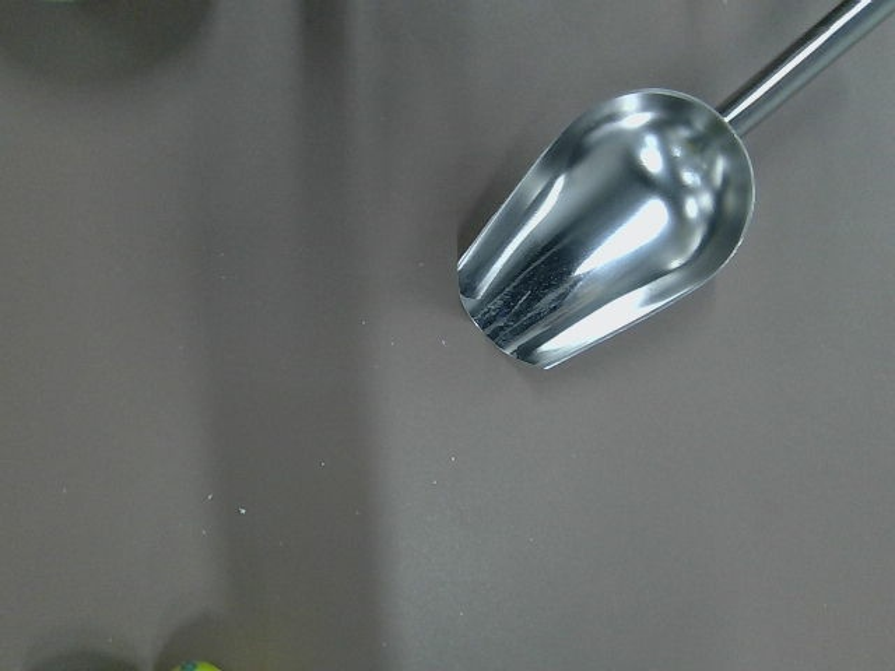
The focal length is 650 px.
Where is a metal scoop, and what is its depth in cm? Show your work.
Position in the image: (609, 222)
Opposite edges: (614, 98), (747, 221)
Size in pixels = sqrt((747 - 614)^2 + (221 - 98)^2) = 181 px
Actual size: about 8.4 cm
Distance from the camera = focal length * actual size / size in pixels = 650 * 8.4 / 181 = 30.2 cm
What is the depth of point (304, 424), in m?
0.35
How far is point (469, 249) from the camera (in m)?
0.33
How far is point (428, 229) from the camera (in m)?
0.34
